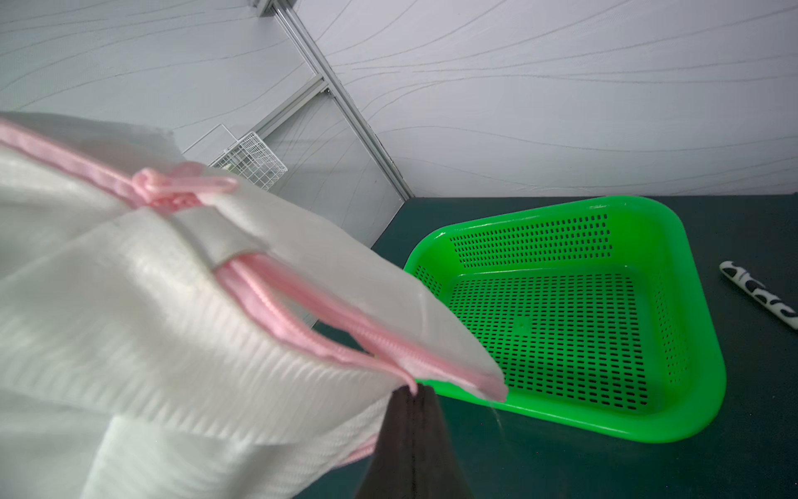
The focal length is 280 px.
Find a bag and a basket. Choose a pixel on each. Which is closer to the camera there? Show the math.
Bag: at (173, 387), depth ≈ 6.3 cm
Basket: at (572, 286), depth ≈ 42.5 cm
Depths: 6.3 < 42.5
Closer to the camera: bag
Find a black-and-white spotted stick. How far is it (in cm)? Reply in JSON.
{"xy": [735, 272], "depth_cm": 32.6}
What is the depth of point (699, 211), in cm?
40.1
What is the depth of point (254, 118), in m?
0.640
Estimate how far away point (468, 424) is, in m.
0.378
